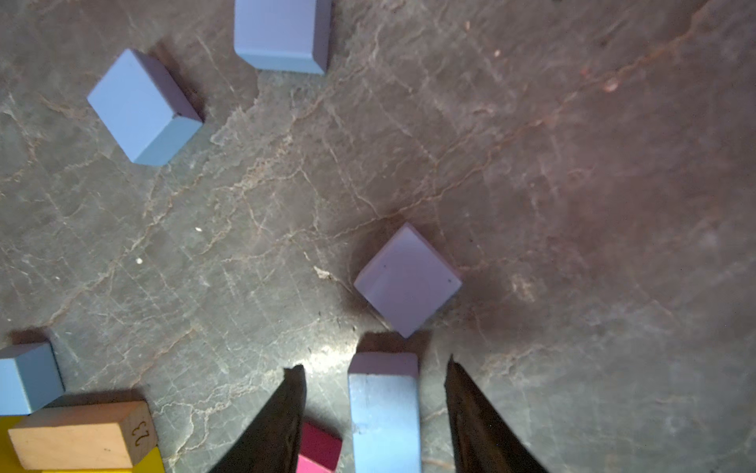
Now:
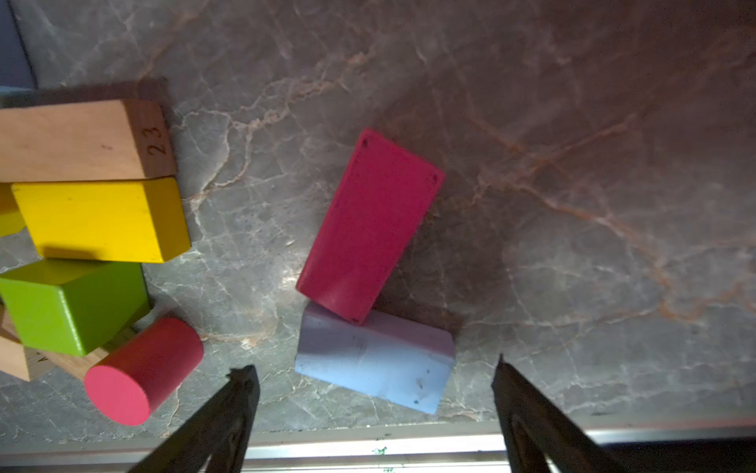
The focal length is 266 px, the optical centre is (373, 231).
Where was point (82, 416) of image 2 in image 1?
out of view
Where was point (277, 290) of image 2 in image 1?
out of view
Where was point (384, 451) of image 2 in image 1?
out of view
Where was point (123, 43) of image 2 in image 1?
[122, 366]
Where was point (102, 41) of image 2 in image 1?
[108, 365]
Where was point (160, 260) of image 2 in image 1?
out of view
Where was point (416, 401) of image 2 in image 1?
out of view
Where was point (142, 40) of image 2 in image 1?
[134, 364]
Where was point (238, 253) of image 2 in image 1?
out of view
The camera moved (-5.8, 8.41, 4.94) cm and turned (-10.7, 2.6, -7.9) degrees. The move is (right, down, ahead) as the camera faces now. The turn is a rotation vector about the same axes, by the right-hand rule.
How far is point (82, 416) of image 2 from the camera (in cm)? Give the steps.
Same point in image 1: out of view, so can't triangulate
Estimated depth: about 16.6 cm
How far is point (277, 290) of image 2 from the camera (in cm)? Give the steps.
Same point in image 1: out of view, so can't triangulate
Estimated depth: about 11.8 cm
